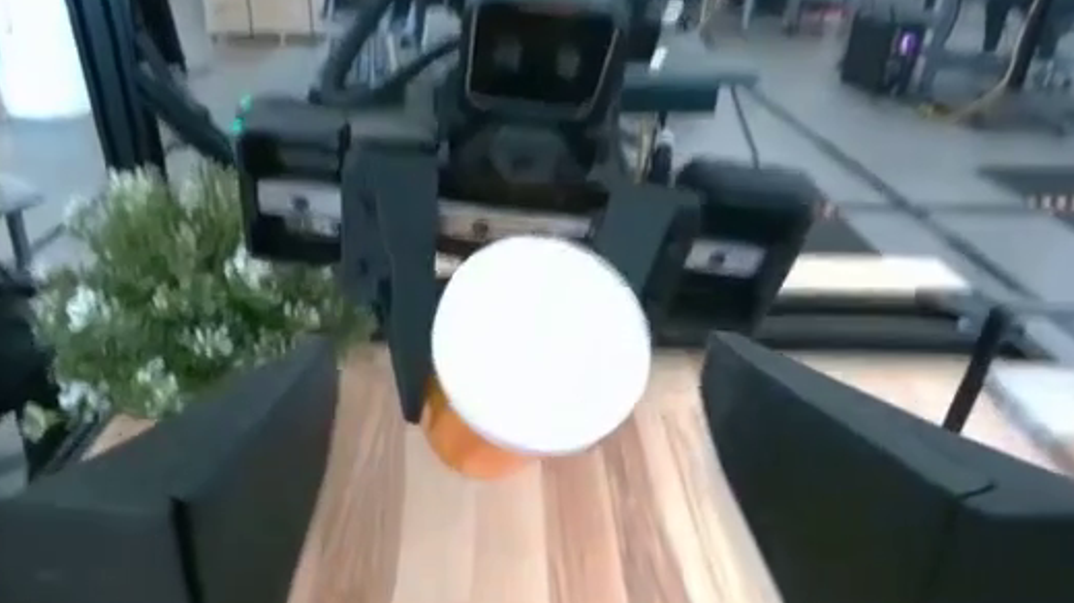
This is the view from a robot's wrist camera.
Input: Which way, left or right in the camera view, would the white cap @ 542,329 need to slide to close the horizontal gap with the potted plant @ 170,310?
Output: Left
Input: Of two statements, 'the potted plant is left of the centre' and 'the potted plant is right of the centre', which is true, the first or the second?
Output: The first
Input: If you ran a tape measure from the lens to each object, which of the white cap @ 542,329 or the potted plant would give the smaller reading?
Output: The white cap
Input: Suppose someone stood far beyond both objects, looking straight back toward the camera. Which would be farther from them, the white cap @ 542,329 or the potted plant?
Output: The white cap
